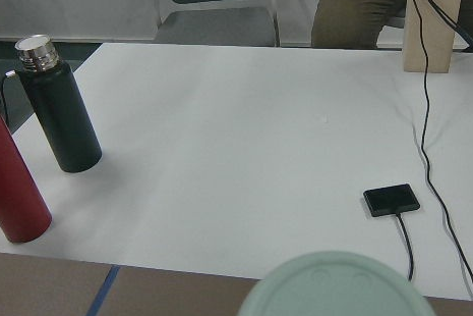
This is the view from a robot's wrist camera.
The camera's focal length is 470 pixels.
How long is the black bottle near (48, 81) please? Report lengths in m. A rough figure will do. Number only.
0.23
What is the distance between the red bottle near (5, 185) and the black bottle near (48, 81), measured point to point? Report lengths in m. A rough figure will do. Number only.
0.16
